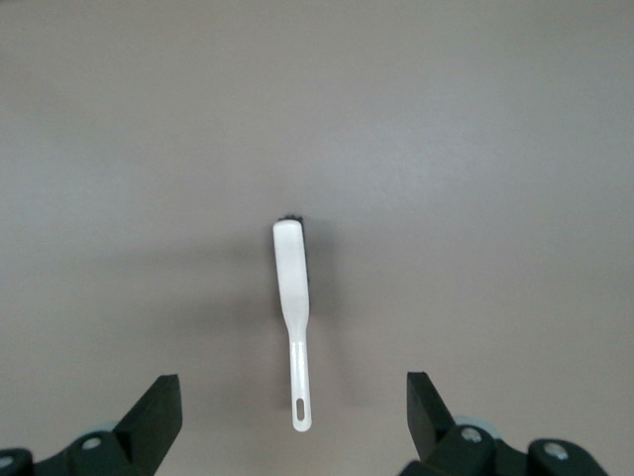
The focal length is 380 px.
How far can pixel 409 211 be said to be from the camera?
21.34 inches

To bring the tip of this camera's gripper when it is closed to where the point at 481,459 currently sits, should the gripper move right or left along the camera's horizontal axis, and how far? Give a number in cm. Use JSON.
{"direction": "right", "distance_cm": 5.2}

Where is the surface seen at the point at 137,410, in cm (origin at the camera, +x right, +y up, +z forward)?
(-6.7, -6.3, 14.0)

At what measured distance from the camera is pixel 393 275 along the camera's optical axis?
55.3cm

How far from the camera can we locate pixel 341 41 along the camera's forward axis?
1.713ft

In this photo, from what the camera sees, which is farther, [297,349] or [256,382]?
[256,382]

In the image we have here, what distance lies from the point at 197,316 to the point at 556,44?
2.067 ft

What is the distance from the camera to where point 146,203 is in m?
0.559

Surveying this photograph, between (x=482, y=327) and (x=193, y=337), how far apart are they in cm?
42.8

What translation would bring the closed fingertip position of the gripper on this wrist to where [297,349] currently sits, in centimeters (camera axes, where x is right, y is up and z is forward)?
(-1.8, -8.7, 35.0)

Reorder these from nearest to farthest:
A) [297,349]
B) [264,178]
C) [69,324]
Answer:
1. [297,349]
2. [264,178]
3. [69,324]

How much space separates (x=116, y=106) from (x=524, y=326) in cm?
66.9

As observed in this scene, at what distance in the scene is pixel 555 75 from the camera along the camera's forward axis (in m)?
0.513

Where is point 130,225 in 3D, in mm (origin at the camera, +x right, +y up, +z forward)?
(-280, 21, 564)

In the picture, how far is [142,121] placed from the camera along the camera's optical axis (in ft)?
1.795

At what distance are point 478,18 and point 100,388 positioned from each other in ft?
2.531

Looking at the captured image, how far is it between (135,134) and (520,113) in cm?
54.2

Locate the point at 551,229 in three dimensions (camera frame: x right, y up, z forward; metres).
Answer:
(0.326, 0.014, 0.535)

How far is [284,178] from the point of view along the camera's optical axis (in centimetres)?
54.6

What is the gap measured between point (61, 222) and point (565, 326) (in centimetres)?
75.6

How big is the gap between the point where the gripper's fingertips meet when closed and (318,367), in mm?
429

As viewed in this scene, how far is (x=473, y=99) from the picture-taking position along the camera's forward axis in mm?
522

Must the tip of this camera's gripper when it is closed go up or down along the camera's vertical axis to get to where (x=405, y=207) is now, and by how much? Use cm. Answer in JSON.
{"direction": "up", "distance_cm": 10.5}

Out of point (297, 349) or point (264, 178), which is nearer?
point (297, 349)

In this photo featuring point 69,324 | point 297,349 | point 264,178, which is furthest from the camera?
point 69,324

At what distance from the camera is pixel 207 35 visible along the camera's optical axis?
53.0 centimetres
